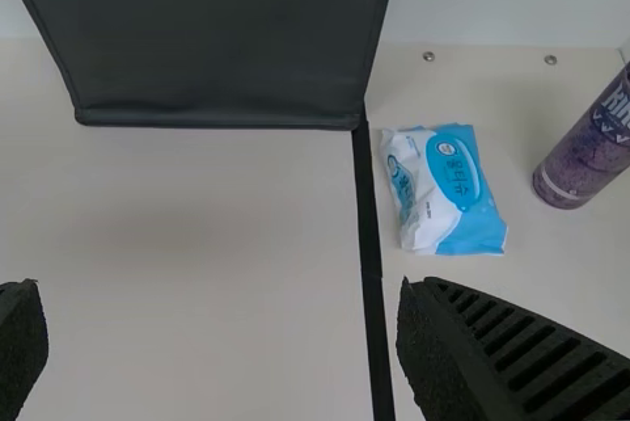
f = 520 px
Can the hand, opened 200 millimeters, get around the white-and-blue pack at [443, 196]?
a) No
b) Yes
b) Yes
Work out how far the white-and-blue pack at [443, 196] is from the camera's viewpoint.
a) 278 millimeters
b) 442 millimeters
b) 442 millimeters
